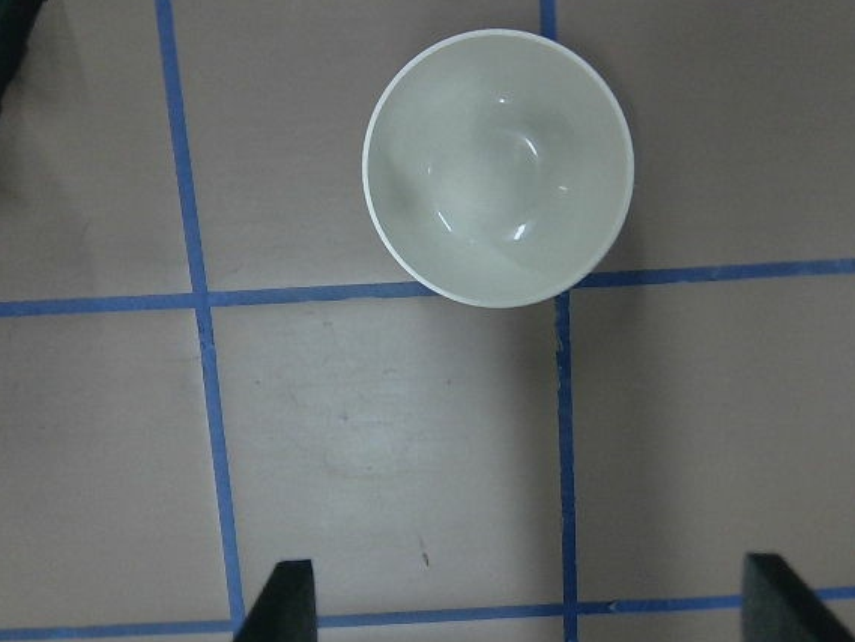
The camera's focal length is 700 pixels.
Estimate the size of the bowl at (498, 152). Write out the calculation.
Actual span ~ 15.1 cm
Edges: (498, 29), (498, 307)
Apparent span = 307 - 29 = 278 px
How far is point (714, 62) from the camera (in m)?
0.443
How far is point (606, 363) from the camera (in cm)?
47.7
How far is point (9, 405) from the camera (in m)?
0.476
